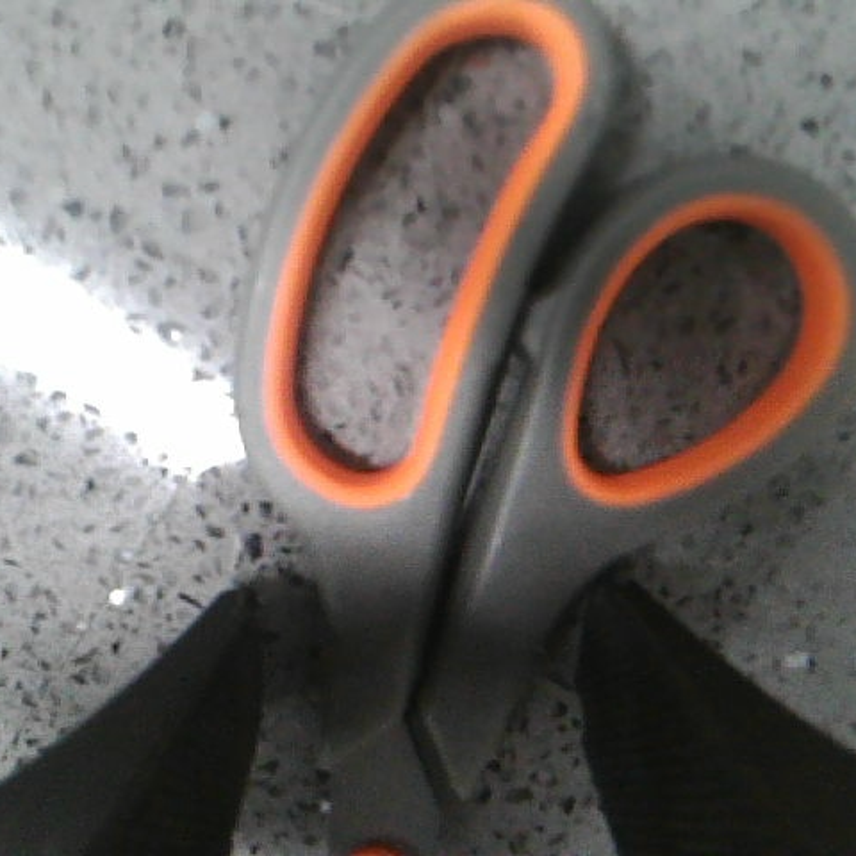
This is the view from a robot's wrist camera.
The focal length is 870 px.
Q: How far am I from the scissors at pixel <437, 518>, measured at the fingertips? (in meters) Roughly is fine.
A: about 0.02 m
